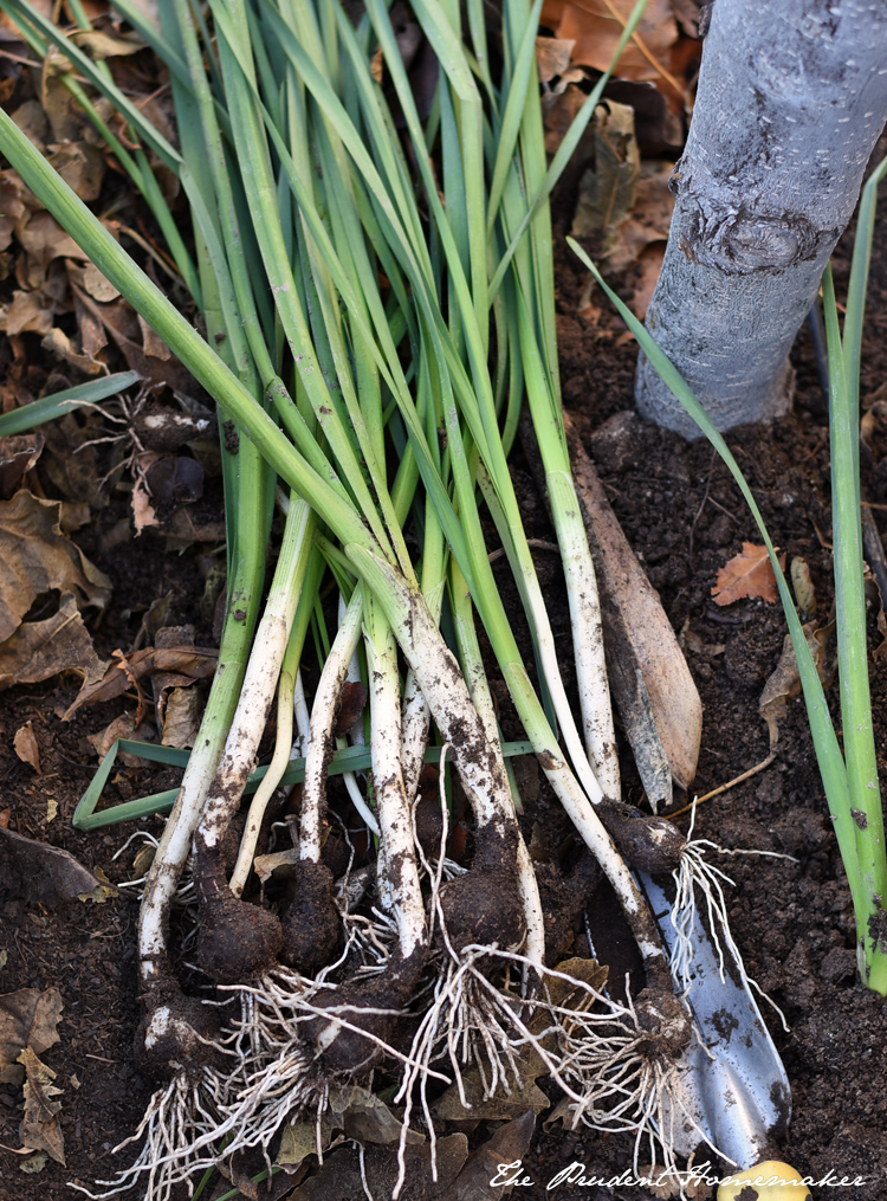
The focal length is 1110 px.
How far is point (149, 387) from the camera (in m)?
0.546
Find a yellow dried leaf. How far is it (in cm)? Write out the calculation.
Location: (41, 1109)
Endpoints: (28, 1047), (57, 1163)
Apparent size = √((57 - 28)² + (1163 - 1047)²) = 120 px
Physical size ≈ 4.5 cm
Distance from the camera = focal length × physical size / apparent size = 1110 × 4.5 / 120 = 41.6 cm
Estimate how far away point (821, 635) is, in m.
0.502
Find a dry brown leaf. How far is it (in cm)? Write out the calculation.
Location: (146, 666)
Endpoints: (65, 714), (217, 651)
Apparent size = √((217 - 65)² + (714 - 651)²) = 165 px
Physical size ≈ 7.4 cm
Distance from the camera = focal length × physical size / apparent size = 1110 × 7.4 / 165 = 49.8 cm
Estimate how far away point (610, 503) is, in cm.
53.9
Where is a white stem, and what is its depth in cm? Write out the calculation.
Location: (491, 734)
Endpoints: (452, 565), (542, 964)
Apparent size = √((542 - 452)² + (964 - 565)²) = 409 px
Physical size ≈ 17.3 cm
Distance from the camera = focal length × physical size / apparent size = 1110 × 17.3 / 409 = 47.0 cm
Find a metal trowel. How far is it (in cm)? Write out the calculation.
Location: (724, 1056)
Endpoints: (647, 876), (748, 1164)
Apparent size = √((748 - 647)² + (1164 - 876)²) = 305 px
Physical size ≈ 12.2 cm
Distance from the camera = focal length × physical size / apparent size = 1110 × 12.2 / 305 = 44.4 cm
